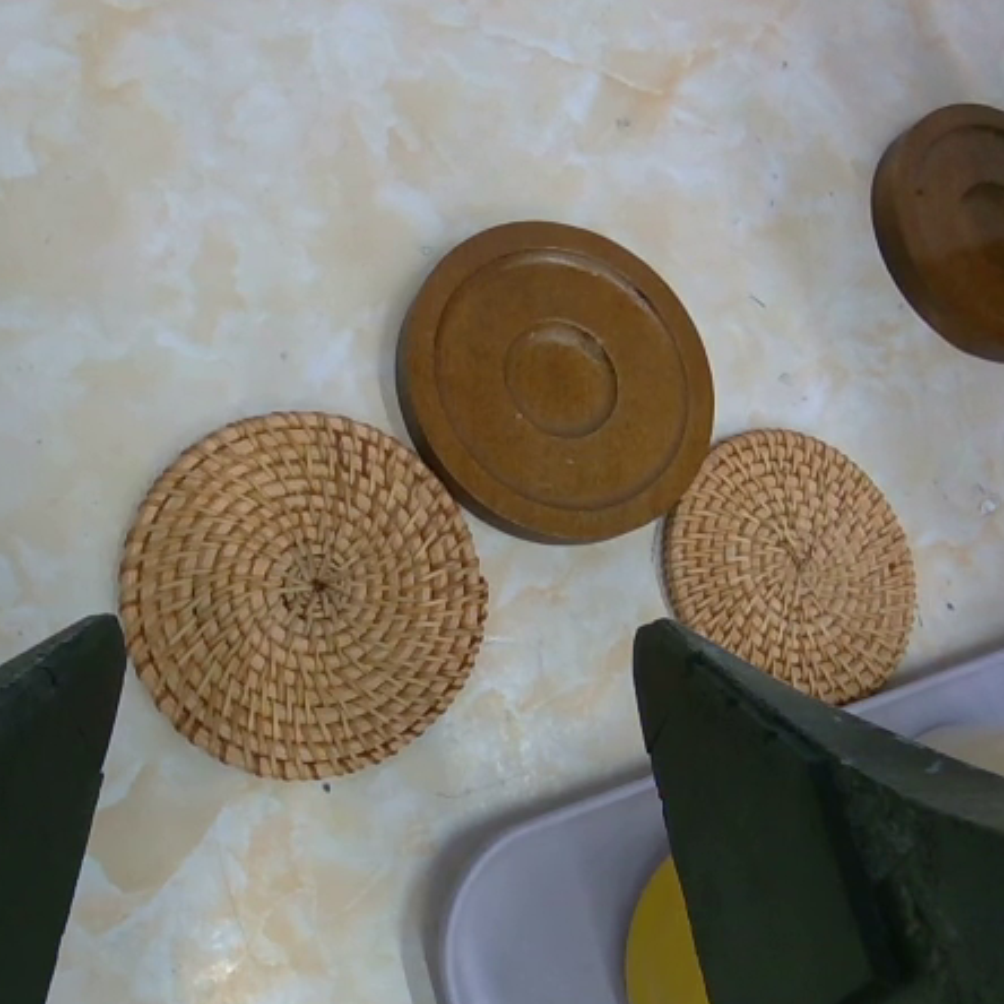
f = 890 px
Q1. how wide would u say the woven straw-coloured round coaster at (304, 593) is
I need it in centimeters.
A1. 10.4

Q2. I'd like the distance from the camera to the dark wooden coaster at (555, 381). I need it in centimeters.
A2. 28.9

